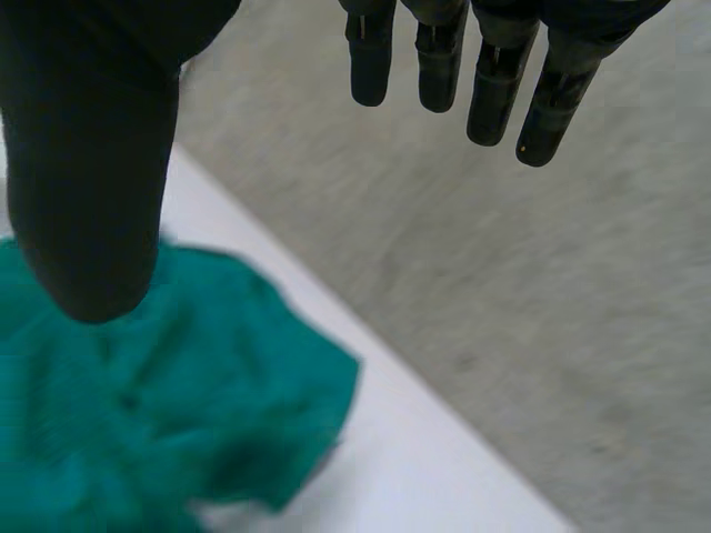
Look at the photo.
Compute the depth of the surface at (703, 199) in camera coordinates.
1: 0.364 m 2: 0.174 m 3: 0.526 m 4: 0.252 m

3: 0.526 m

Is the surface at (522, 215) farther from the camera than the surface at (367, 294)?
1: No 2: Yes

1: No

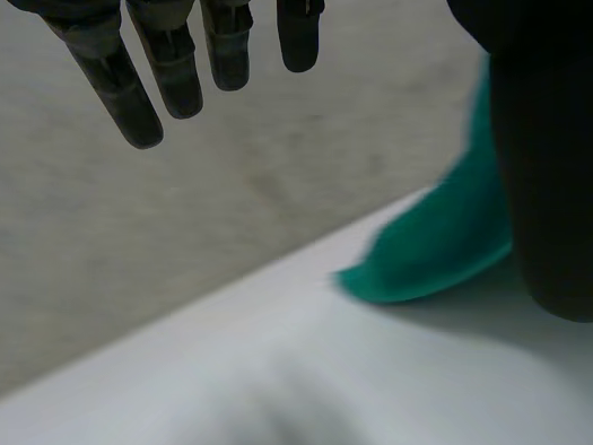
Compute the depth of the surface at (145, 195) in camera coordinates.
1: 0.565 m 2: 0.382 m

1: 0.565 m

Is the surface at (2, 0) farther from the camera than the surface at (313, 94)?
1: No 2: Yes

1: No

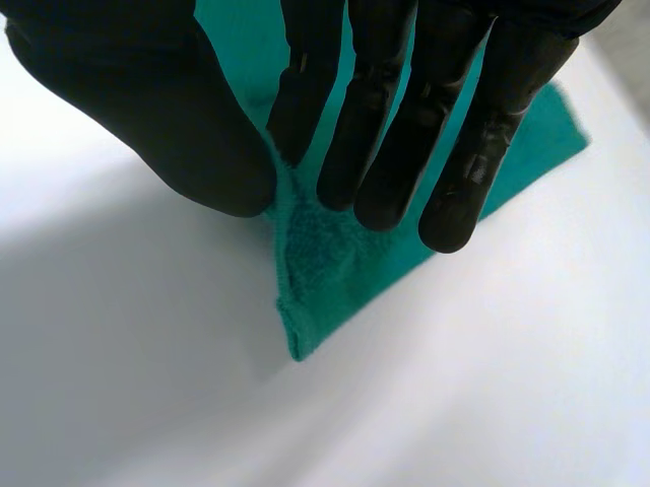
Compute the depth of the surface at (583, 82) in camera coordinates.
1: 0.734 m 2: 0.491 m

2: 0.491 m

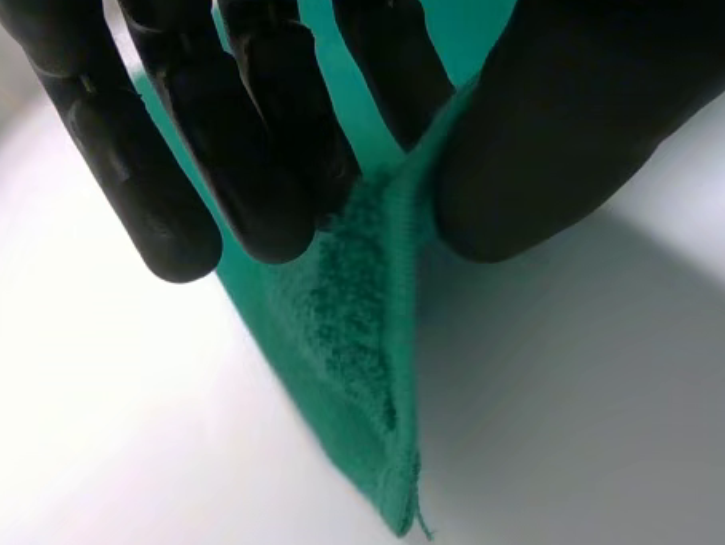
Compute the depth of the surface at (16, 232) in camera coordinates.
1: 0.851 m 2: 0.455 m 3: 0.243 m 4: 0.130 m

2: 0.455 m

